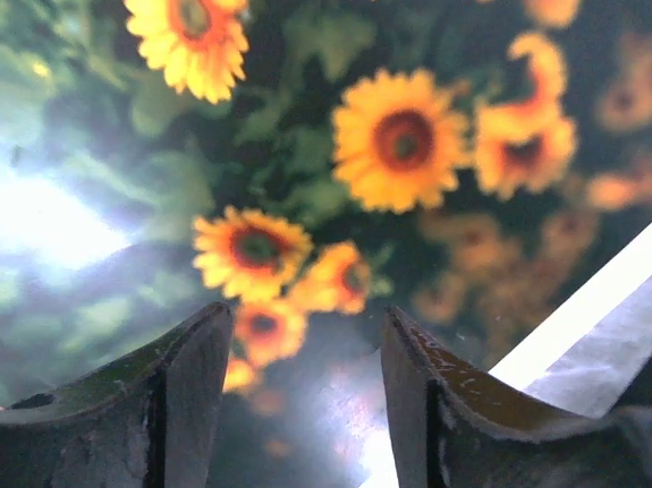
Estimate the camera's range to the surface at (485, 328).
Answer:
approximately 24.0cm
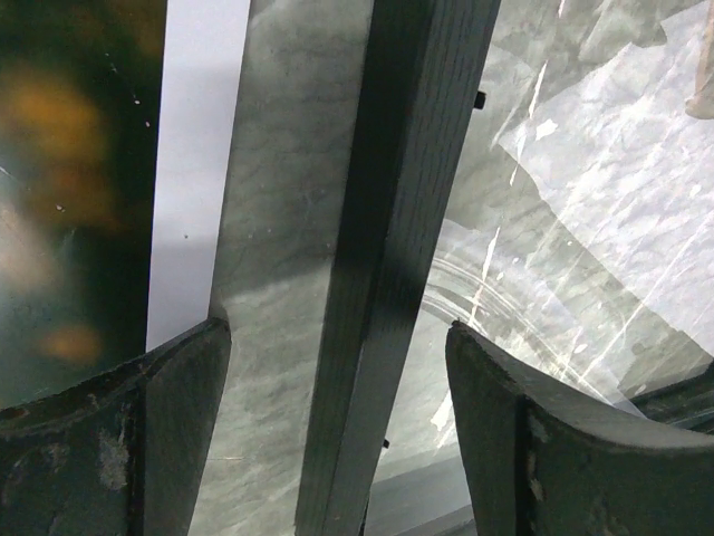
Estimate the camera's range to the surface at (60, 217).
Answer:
approximately 11.2cm
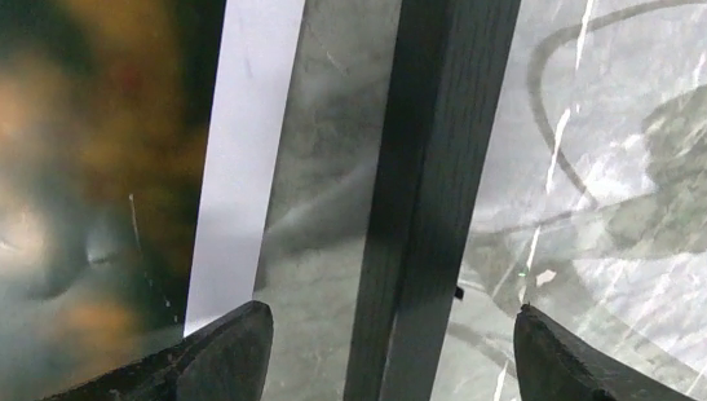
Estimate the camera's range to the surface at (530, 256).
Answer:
approximately 19.3cm
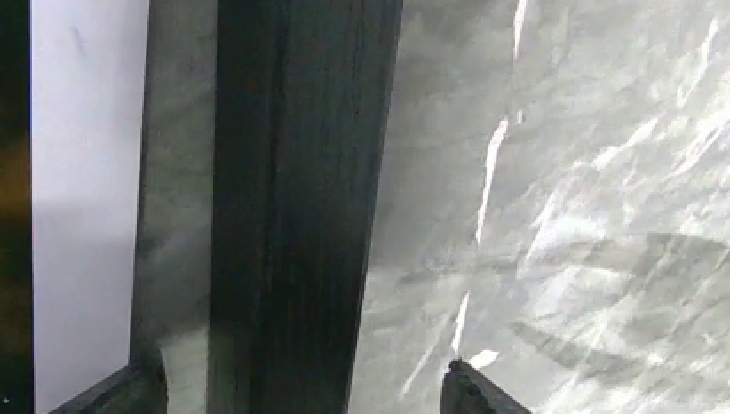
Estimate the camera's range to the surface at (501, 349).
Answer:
approximately 19.2cm
